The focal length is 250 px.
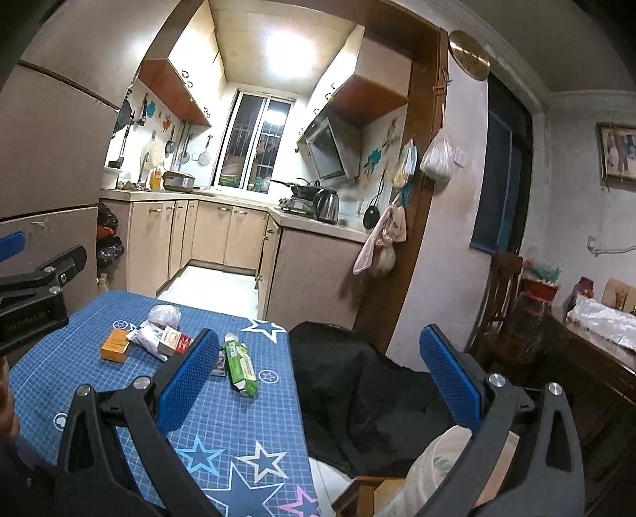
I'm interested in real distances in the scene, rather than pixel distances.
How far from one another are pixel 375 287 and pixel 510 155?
1.38 metres

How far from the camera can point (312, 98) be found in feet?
7.69

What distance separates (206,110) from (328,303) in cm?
229.2

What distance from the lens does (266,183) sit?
3.02 m

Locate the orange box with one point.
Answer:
(115, 345)

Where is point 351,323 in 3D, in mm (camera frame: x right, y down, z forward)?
(186, 356, 1389)

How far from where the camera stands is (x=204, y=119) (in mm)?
2185

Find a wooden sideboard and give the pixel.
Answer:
(588, 358)

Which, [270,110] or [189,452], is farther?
[270,110]

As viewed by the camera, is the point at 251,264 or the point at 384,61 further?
the point at 251,264

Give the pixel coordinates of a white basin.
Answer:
(437, 469)

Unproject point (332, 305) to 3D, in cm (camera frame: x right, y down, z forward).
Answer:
(6.7, 23.6, 132.3)

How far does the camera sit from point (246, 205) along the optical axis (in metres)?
2.49

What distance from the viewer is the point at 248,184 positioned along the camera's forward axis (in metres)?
2.95

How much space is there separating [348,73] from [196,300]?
1.94 m

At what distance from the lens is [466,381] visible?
0.07 meters

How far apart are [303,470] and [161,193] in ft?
5.45

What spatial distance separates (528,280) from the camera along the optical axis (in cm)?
124.2

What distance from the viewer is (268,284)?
4.088 feet

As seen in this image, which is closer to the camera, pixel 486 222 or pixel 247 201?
pixel 486 222
